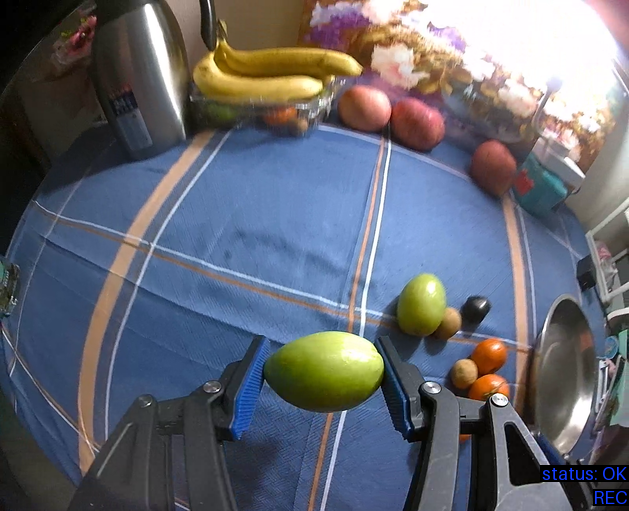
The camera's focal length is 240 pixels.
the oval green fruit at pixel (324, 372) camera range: 8.4cm.
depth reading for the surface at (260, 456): 13.8cm.
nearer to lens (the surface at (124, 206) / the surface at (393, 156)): The surface at (124, 206).
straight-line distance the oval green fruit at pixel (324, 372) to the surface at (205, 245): 16.4cm.
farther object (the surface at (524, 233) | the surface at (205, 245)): The surface at (524, 233).
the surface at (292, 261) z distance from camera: 20.0cm.
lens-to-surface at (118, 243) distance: 18.4cm.
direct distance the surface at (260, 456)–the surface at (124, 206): 28.3cm.
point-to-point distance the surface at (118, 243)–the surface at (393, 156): 33.4cm.
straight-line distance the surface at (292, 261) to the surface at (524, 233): 33.9cm.
